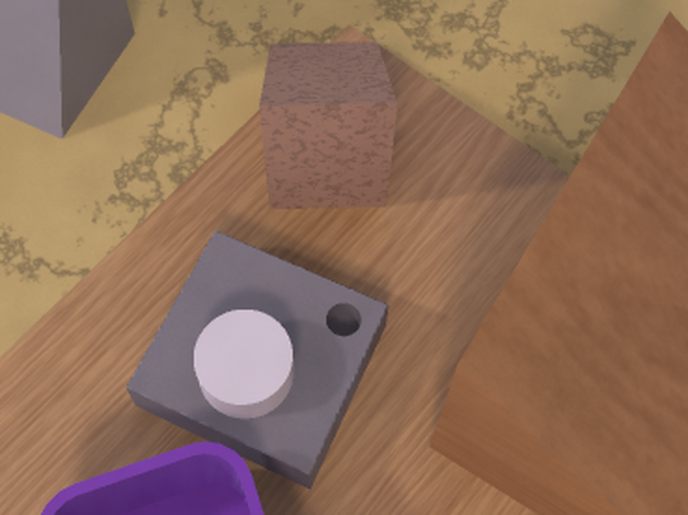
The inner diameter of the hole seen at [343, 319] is 0.012 metres.
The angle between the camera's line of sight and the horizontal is 66°.
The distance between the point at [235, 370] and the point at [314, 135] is 0.082 metres.
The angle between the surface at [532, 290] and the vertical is 56°.
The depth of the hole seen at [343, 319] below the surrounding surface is 0.011 metres.
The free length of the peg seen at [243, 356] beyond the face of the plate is 0.016 metres.
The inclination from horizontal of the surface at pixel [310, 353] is 0°.
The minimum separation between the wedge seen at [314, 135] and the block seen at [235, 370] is 0.025 metres.
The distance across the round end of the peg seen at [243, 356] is 0.032 metres.
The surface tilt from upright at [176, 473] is 0°.
